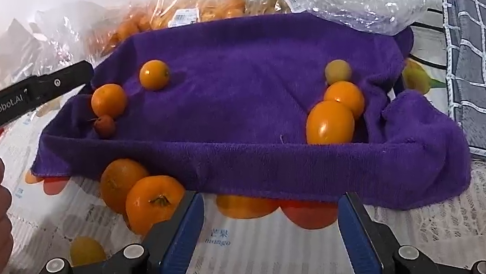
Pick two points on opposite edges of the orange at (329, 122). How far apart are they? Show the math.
True span ≈ 3.2 cm
Edge pixels: (306, 122), (354, 122)
Span in pixels = 354 - 306 = 48 px
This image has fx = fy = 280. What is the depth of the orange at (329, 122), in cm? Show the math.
Depth = focal length × true span / span in pixels = 280 × 3.2 / 48 = 18.7 cm
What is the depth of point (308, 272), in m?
0.140
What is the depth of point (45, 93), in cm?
13.9
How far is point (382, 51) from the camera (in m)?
0.231
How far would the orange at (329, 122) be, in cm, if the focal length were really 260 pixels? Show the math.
Depth = focal length × true span / span in pixels = 260 × 3.2 / 48 = 17.3 cm
